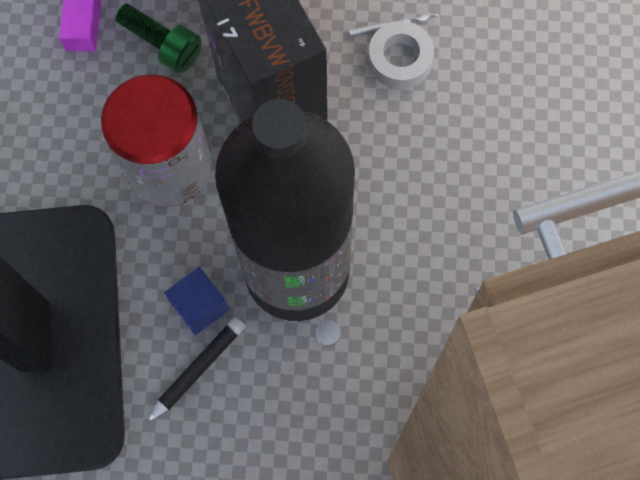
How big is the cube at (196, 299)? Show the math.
True size ~ 4.4 cm
Endpoints: (181, 279), (213, 321)
Apparent size = sqrt((213 - 181)**2 + (321 - 279)**2) = 53 px
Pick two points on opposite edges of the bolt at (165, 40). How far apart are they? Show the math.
True size ~ 7.9 cm
Endpoints: (118, 10), (195, 59)
Apparent size = sqrt((195 - 118)**2 + (59 - 10)**2) = 91 px
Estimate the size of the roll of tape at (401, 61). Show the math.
True size ~ 6.0 cm
Endpoints: (401, 21), (401, 88)
Apparent size = 88 - 21 = 67 px
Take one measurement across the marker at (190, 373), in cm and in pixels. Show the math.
True size ~ 10.6 cm
Endpoints: (149, 419), (240, 321)
Apparent size = sqrt((240 - 149)**2 + (419 - 321)**2) = 134 px
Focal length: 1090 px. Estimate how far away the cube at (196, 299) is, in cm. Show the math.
Distance = focal length * true size / apparent size = 1090 * 4.4 / 53 = 90.5 cm
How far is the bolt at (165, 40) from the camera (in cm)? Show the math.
Distance = focal length * true size / apparent size = 1090 * 7.9 / 91 = 94.6 cm
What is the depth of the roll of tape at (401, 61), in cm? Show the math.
Distance = focal length * true size / apparent size = 1090 * 6.0 / 67 = 97.6 cm
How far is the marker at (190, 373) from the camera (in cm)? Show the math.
Distance = focal length * true size / apparent size = 1090 * 10.6 / 134 = 86.2 cm
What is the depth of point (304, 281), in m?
0.77
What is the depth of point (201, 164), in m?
0.89
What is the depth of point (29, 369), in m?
0.87
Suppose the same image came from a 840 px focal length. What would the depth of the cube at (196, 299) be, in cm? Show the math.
Distance = focal length * true size / apparent size = 840 * 4.4 / 53 = 69.7 cm
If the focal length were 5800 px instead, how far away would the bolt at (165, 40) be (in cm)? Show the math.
Distance = focal length * true size / apparent size = 5800 * 7.9 / 91 = 503.5 cm
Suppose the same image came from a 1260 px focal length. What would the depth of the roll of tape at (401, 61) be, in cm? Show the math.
Distance = focal length * true size / apparent size = 1260 * 6.0 / 67 = 112.8 cm
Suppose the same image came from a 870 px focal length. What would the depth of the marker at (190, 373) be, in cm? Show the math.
Distance = focal length * true size / apparent size = 870 * 10.6 / 134 = 68.8 cm
